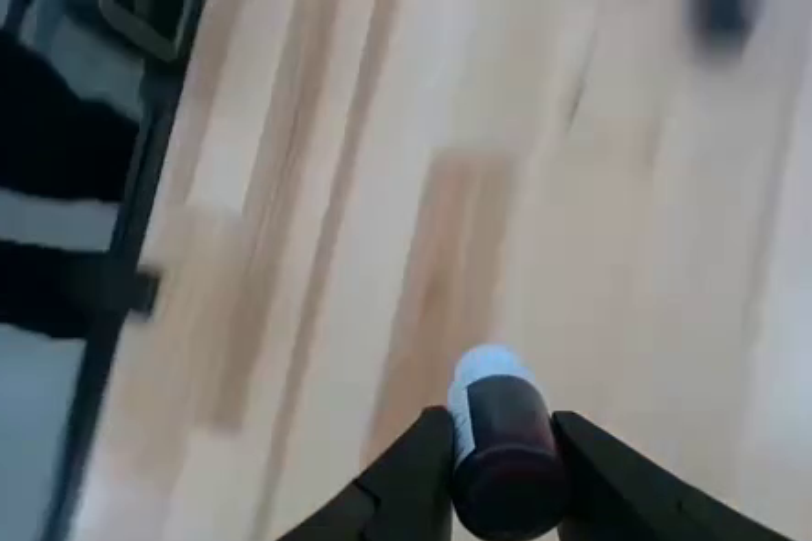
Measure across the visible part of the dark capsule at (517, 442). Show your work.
True size: about 1.5 cm
Endpoints: (454, 447), (555, 440)
Size in the image = sqrt((555 - 454)^2 + (447 - 440)^2) = 101 px
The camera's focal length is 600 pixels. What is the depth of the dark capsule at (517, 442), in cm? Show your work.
Distance from the camera = focal length * true size / size in the image = 600 * 1.5 / 101 = 8.9 cm
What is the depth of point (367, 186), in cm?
26.1
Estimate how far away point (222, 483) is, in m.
0.264
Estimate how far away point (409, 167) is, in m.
0.256
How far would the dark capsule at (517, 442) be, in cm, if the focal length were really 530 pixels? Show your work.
Distance from the camera = focal length * true size / size in the image = 530 * 1.5 / 101 = 7.9 cm
